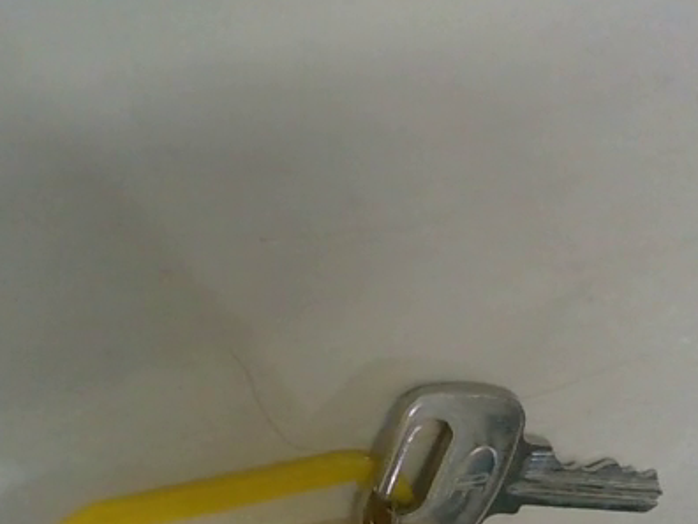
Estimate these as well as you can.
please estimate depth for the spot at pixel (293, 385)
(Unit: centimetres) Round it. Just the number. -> 8
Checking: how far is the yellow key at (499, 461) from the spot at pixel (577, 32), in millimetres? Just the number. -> 56
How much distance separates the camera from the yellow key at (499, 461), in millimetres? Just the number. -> 94
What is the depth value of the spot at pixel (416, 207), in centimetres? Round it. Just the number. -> 8
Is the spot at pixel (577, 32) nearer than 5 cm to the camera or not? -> nope
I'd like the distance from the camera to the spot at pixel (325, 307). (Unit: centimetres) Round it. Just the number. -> 8
